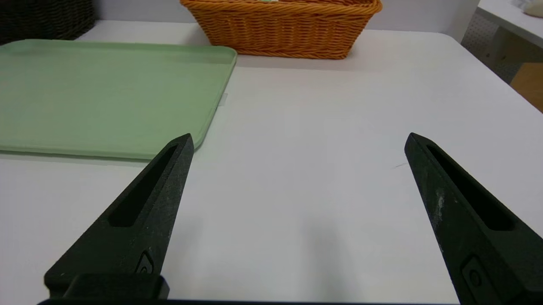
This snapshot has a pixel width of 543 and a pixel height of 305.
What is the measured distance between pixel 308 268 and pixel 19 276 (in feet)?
0.63

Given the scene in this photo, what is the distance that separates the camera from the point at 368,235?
8.24 inches

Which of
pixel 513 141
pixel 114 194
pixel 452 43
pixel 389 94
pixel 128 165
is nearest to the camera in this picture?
pixel 114 194

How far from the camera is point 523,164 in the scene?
27.0cm

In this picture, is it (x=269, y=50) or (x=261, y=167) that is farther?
(x=269, y=50)

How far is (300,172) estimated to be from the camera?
25.9 centimetres

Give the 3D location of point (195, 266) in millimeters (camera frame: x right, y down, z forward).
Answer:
(-52, 78, 190)

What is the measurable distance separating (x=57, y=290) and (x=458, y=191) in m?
0.11

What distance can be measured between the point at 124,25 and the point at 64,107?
0.32m

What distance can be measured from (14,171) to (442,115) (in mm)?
454

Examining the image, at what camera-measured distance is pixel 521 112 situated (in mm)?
342

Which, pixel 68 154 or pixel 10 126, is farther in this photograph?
pixel 10 126

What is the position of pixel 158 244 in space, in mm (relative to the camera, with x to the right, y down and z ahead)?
(-34, 27, 82)

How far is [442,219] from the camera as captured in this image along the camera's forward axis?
89 mm

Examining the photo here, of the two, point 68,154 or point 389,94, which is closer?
point 68,154

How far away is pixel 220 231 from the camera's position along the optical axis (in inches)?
8.30

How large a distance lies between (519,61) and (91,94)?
1.08 m

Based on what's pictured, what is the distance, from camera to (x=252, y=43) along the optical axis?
445 millimetres

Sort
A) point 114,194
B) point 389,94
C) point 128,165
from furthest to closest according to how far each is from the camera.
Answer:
1. point 389,94
2. point 128,165
3. point 114,194

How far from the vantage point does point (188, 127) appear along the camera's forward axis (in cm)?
30.7

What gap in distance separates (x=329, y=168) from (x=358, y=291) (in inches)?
4.45

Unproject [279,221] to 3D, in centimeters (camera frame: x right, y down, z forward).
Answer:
(0.6, 5.4, 21.8)

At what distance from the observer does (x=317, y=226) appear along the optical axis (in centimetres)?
21.5
